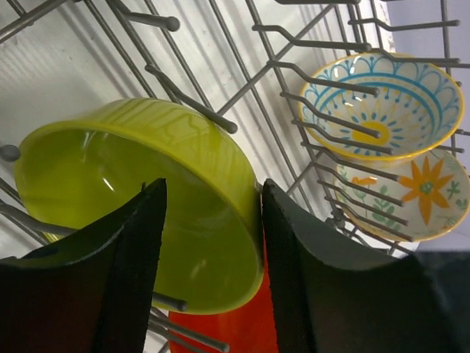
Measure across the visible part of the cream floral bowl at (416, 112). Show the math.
Physical size ≈ 12.4 cm
Edges: (300, 94), (458, 126)
Size in the image = √((458 − 300)² + (126 − 94)²) = 161 px
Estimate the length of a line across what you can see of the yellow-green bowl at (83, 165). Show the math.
Physical size ≈ 8.7 cm
Edges: (51, 124), (261, 255)
Size in the image = √((261 − 51)² + (255 − 124)²) = 248 px
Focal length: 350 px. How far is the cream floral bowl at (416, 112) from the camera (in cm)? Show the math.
Depth = focal length × physical size / size in the image = 350 × 12.4 / 161 = 27.0 cm
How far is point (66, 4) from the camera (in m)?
0.19
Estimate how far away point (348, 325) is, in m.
0.05
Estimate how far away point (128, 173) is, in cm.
17.9
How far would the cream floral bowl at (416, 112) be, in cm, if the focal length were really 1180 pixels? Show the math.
Depth = focal length × physical size / size in the image = 1180 × 12.4 / 161 = 90.9 cm
